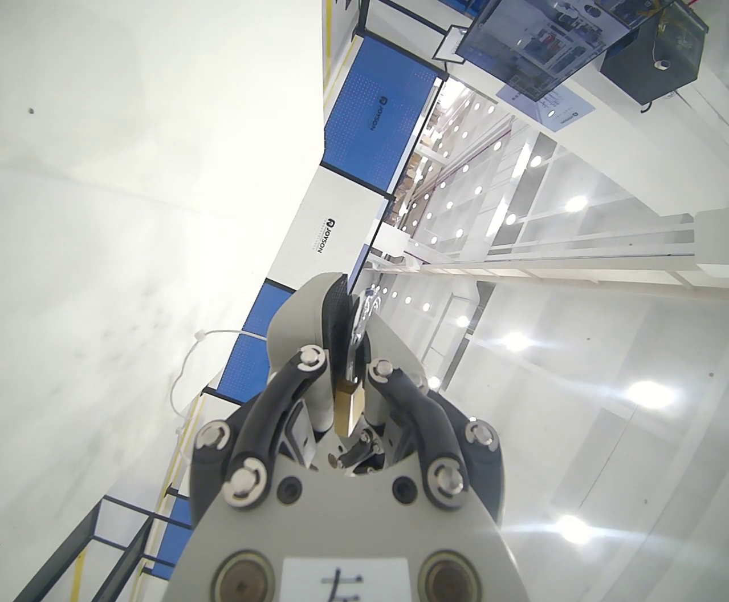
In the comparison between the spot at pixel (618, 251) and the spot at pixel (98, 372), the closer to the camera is the spot at pixel (98, 372).
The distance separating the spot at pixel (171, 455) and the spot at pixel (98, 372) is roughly fourteen feet.
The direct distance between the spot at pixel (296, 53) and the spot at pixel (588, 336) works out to twenty-six feet.
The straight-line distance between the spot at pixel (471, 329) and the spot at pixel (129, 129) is thirty-two feet.
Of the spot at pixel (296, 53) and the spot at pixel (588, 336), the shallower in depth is the spot at pixel (296, 53).
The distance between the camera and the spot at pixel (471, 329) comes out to thirty feet.
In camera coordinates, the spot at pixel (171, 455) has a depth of ten feet.
